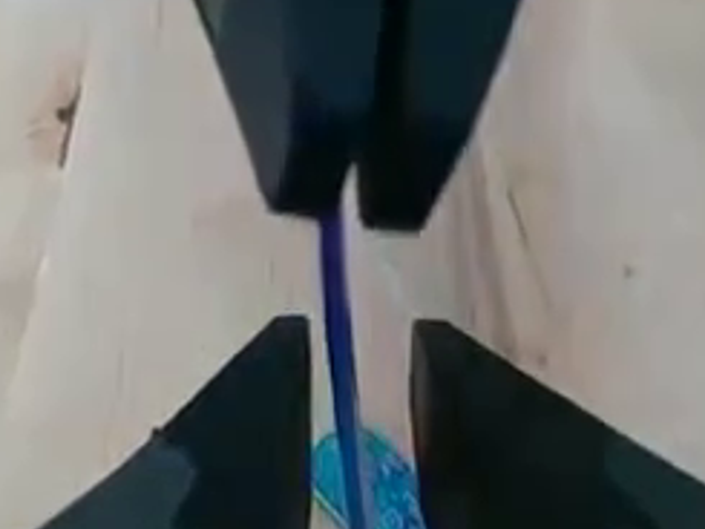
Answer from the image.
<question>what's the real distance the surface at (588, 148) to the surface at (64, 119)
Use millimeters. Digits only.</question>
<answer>167</answer>
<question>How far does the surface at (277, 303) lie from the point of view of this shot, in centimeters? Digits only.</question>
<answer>24.0</answer>
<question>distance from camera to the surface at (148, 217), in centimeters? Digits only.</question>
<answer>26.8</answer>
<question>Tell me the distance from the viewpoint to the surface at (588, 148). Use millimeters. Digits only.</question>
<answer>260</answer>
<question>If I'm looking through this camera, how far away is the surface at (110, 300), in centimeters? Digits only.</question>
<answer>24.9</answer>
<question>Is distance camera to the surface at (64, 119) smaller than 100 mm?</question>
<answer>No.</answer>
